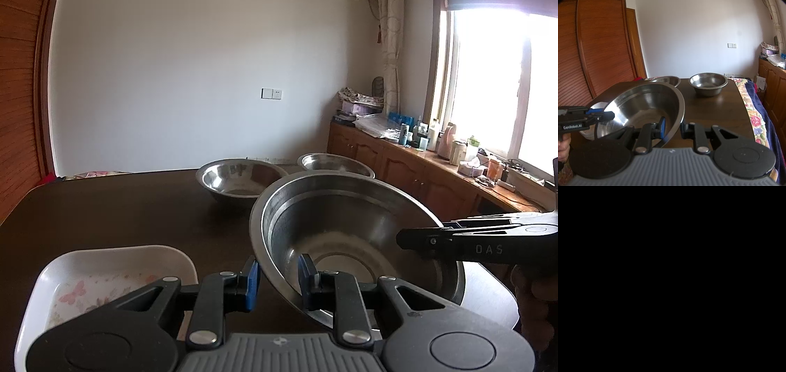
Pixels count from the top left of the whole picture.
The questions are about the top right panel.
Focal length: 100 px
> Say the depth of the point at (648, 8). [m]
Roughly 1.67m from the viewpoint.
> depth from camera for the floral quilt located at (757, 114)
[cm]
It's about 59cm away.
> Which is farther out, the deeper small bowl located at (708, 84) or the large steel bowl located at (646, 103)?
The deeper small bowl is further away.
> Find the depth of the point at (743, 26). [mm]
Depth: 1238mm.
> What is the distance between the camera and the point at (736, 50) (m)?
Close to 1.51m.
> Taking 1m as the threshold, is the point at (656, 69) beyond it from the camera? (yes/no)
Yes
